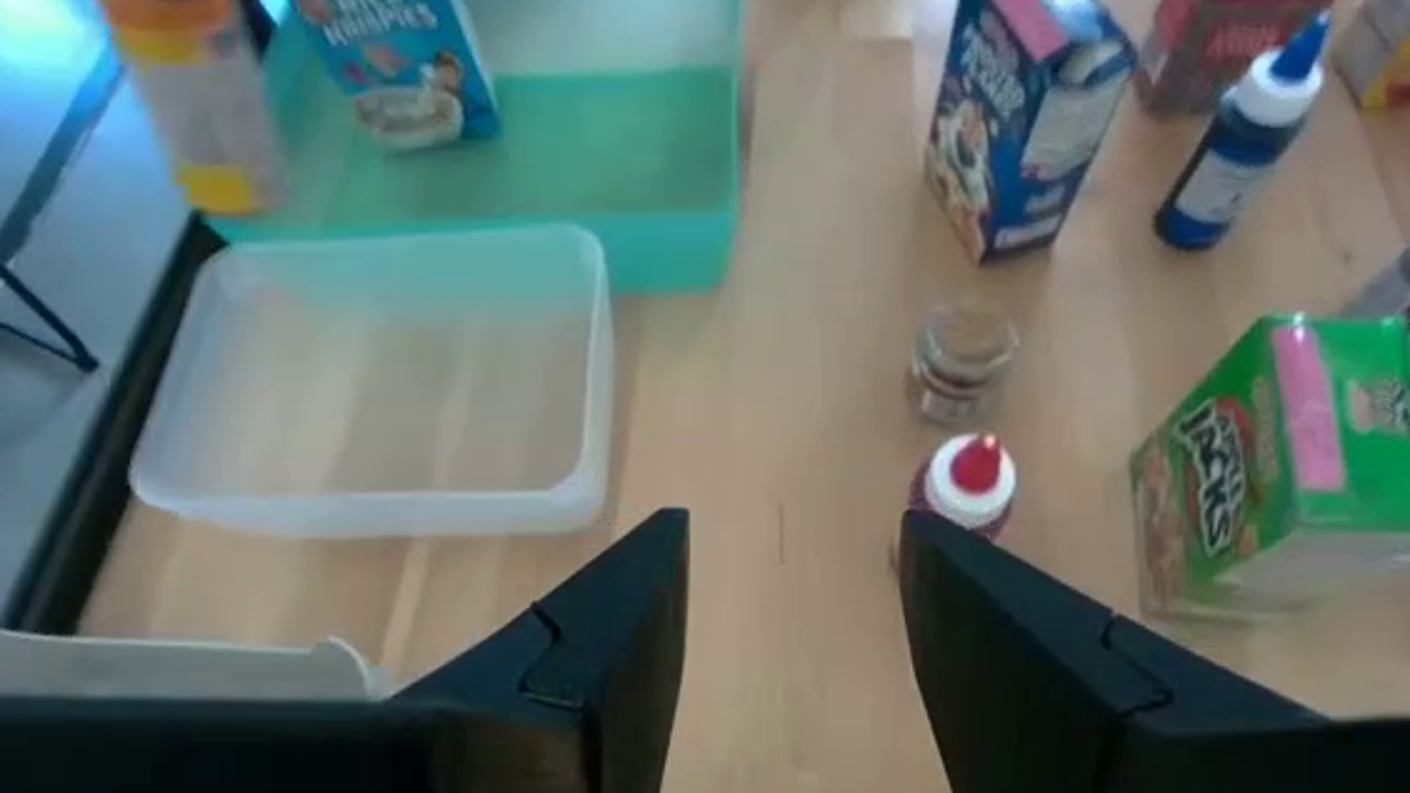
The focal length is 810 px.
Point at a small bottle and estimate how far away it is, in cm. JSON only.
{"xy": [1268, 98], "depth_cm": 33.0}
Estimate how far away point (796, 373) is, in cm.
39.3
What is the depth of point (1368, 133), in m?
0.430
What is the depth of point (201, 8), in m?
0.228
